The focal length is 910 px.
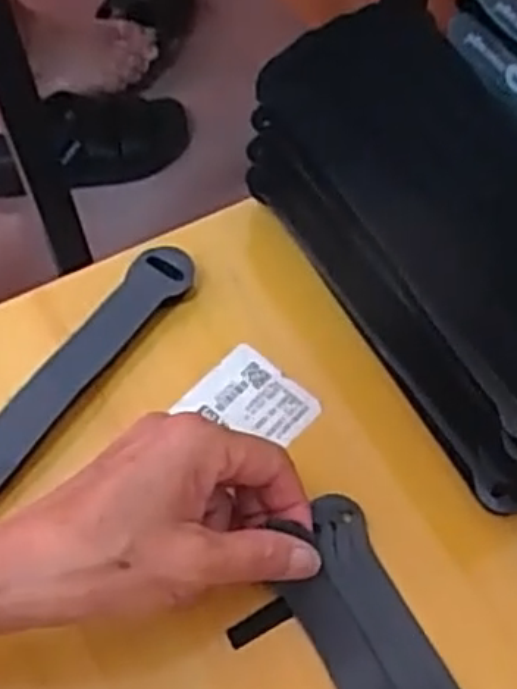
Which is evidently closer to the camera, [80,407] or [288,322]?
[80,407]

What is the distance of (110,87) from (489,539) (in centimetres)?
91.8

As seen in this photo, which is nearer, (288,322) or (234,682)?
(234,682)

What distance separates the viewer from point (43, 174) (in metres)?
1.105

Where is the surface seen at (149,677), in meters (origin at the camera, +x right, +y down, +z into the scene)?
(-0.042, 0.128, 0.343)

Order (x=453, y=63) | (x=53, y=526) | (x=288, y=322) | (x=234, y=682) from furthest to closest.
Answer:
(x=288, y=322), (x=453, y=63), (x=234, y=682), (x=53, y=526)

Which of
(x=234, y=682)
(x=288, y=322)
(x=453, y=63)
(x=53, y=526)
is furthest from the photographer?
(x=288, y=322)

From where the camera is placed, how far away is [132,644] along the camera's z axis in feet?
1.142

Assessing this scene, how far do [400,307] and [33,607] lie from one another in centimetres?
18.2

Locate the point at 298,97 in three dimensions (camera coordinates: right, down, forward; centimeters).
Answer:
(1.8, -10.2, 39.2)

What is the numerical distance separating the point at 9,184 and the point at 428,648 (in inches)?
36.43

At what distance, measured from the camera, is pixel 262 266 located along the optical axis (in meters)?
0.453

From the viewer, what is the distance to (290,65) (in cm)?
39.9

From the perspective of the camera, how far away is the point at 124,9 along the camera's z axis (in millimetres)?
1236

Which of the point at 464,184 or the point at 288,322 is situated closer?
the point at 464,184

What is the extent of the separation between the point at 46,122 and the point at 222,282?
2.377 feet

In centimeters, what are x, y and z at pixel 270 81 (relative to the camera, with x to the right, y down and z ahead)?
(0.6, -11.0, 39.8)

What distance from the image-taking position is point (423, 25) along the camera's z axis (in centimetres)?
39.3

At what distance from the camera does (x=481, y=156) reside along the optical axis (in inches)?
14.62

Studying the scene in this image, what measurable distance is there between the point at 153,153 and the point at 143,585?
885mm

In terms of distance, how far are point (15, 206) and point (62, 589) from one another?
92.2cm

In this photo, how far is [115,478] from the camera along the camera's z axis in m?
0.310

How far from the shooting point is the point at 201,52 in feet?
4.026
